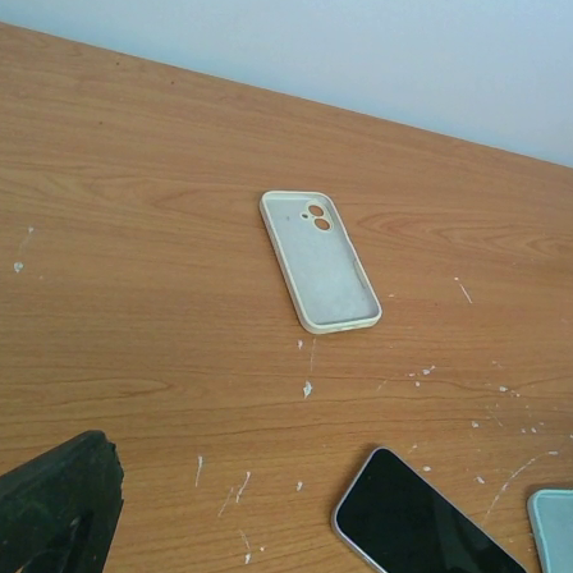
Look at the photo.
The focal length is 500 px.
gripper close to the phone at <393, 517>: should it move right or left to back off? left
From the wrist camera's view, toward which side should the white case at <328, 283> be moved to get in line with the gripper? right
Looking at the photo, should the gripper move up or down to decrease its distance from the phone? down
